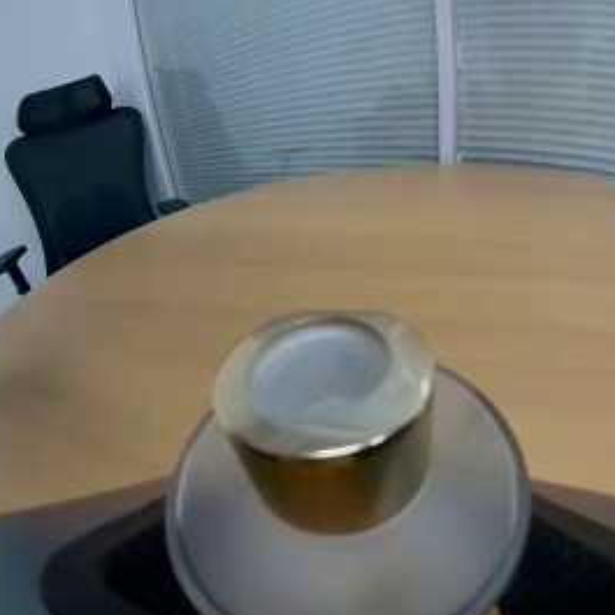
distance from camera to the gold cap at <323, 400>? approximately 70 mm
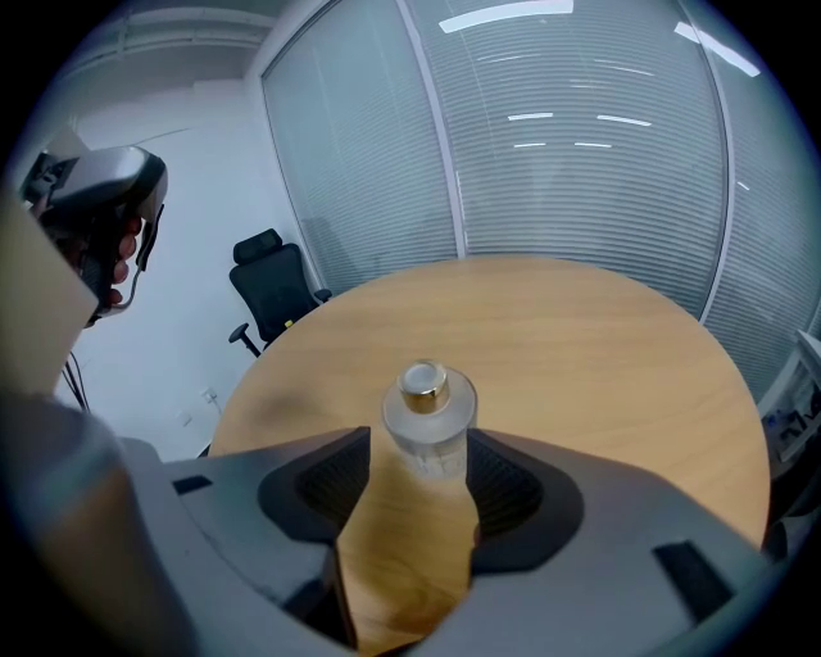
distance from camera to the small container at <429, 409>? approximately 112 mm
